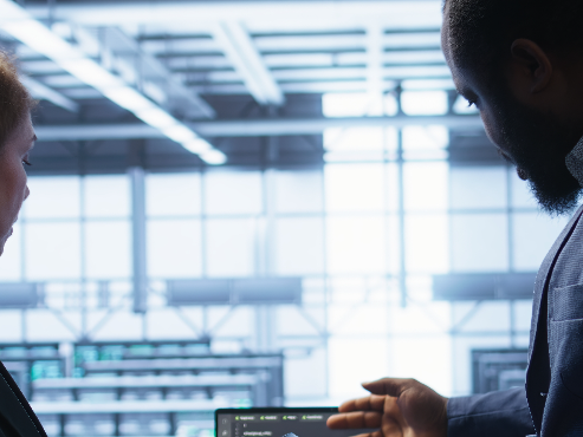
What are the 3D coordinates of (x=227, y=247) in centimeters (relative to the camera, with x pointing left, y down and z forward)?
(113, 51, 1350)

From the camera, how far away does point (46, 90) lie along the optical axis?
35.6ft

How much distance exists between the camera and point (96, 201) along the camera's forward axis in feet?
44.4

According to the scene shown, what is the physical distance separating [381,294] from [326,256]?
1.27m

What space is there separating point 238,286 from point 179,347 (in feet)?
5.37

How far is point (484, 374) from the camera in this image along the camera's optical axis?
6294 millimetres

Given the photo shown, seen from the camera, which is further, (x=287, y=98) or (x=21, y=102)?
(x=287, y=98)

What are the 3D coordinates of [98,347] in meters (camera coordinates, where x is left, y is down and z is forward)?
(2.67, 1.79, 10.42)

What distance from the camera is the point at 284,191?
13384 millimetres

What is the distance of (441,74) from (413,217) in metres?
3.05

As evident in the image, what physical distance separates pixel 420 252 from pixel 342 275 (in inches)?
56.9

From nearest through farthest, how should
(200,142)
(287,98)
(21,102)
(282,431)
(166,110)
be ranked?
(21,102), (282,431), (166,110), (200,142), (287,98)

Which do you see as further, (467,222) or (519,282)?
(467,222)

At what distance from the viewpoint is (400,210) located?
13.2 m

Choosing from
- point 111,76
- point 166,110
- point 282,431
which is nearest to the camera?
point 282,431

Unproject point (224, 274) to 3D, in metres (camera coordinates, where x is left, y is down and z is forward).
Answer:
(1.21, 1.00, 13.57)

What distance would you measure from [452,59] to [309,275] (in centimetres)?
1226

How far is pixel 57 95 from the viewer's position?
37.2 feet

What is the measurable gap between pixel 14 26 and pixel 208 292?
21.0 feet

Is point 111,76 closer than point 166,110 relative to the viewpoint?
Yes

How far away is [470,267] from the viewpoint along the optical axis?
520 inches

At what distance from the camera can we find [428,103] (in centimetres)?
1266

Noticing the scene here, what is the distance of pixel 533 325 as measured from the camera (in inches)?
43.5
